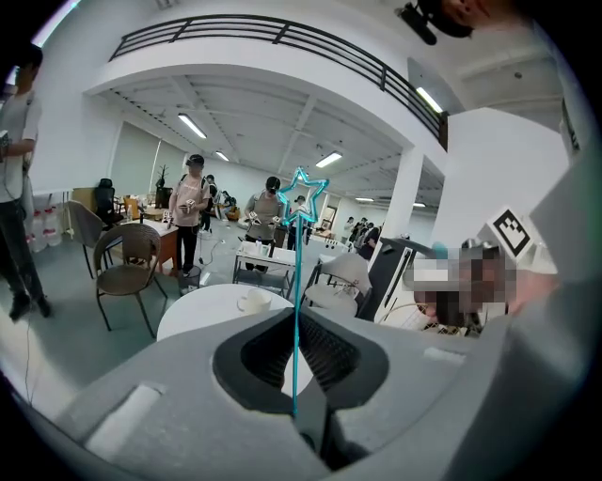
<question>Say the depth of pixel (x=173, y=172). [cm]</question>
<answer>376 cm</answer>
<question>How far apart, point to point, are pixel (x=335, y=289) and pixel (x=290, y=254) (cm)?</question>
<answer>72 cm</answer>
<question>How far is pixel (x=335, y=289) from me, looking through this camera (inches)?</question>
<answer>50 in</answer>
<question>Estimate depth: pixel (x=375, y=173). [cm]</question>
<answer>344 cm</answer>
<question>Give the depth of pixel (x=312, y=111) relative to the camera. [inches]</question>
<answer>71 in</answer>
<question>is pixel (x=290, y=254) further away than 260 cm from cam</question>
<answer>Nope</answer>
